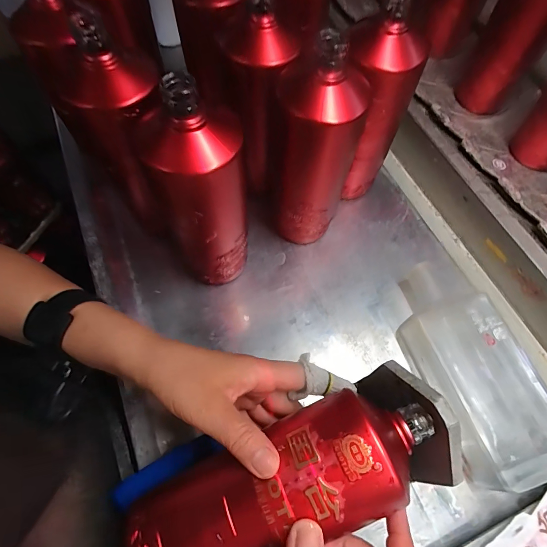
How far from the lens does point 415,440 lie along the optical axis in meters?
0.221

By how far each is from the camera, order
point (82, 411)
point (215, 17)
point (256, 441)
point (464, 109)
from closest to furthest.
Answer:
1. point (256, 441)
2. point (82, 411)
3. point (215, 17)
4. point (464, 109)

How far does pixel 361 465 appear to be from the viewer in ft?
0.617

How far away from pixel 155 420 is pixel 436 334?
0.287m

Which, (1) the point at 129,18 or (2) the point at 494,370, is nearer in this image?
(2) the point at 494,370

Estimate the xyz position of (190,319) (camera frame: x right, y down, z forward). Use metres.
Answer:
(-0.092, 0.053, 0.372)

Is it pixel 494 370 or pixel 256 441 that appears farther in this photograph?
pixel 494 370

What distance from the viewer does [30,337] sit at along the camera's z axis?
0.876 ft

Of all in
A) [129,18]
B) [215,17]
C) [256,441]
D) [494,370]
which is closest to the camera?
[256,441]

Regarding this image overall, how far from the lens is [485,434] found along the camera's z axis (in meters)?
0.286

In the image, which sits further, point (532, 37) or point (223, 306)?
point (532, 37)

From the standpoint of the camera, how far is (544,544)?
0.892 ft

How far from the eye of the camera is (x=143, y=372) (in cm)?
22.6

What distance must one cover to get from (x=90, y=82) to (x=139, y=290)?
0.203 m

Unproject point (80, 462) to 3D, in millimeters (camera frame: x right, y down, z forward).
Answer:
(-154, 151, 256)

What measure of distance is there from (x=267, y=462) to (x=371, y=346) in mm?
215

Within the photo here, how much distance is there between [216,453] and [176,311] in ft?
0.595

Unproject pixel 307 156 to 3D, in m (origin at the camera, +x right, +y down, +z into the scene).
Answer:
(0.031, -0.106, 0.318)

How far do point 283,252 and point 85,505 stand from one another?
1.017ft

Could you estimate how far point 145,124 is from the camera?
0.272 meters

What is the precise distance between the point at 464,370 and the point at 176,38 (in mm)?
724

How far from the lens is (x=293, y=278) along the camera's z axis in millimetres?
403

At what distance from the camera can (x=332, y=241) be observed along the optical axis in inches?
16.92
